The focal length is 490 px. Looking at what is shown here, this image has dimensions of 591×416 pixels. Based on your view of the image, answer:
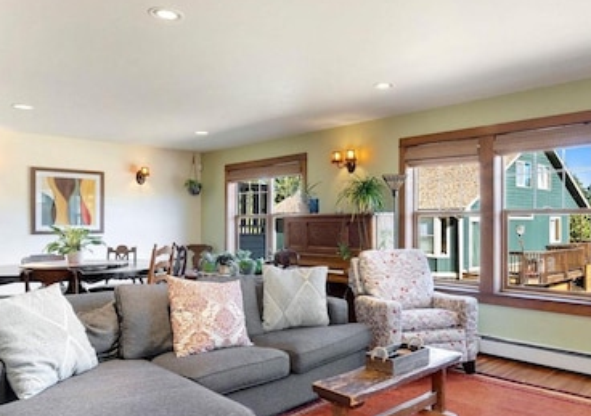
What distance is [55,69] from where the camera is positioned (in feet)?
13.6

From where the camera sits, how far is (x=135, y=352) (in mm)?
2900

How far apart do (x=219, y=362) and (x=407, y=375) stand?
106cm

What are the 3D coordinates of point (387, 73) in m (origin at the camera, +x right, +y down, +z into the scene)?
(0.75, -1.07, 3.90)

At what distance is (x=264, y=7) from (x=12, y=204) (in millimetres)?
5214

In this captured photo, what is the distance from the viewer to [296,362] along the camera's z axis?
3.09 m

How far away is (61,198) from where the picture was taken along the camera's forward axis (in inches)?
276

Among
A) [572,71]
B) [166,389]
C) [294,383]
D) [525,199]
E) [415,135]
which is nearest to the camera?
[166,389]

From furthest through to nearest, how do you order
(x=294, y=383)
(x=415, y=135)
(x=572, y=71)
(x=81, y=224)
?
(x=81, y=224) > (x=415, y=135) > (x=572, y=71) > (x=294, y=383)

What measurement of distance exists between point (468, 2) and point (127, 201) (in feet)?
19.9

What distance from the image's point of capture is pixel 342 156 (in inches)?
231

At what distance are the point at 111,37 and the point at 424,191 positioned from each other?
3.28 m

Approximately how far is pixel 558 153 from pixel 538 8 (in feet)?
6.16

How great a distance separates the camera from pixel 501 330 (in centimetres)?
431

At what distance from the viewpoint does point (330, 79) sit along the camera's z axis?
4.15 meters

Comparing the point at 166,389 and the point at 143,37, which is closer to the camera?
the point at 166,389

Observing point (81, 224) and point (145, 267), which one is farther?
point (81, 224)

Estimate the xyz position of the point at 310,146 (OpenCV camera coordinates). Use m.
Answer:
(0.23, -0.78, 6.39)

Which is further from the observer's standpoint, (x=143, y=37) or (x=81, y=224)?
(x=81, y=224)

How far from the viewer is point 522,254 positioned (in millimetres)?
4408

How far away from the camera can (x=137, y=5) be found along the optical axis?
2.93 metres

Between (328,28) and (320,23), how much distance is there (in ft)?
0.28

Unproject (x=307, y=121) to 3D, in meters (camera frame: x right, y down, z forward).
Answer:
(0.17, -1.00, 5.78)
